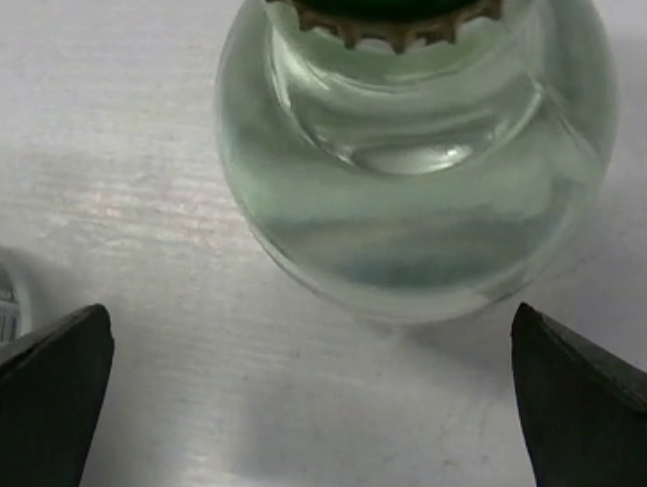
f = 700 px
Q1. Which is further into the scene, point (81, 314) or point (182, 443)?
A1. point (182, 443)

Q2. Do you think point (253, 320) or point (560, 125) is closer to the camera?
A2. point (560, 125)

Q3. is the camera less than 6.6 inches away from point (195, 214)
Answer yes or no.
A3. no

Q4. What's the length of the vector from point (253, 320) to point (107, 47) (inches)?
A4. 4.2 inches

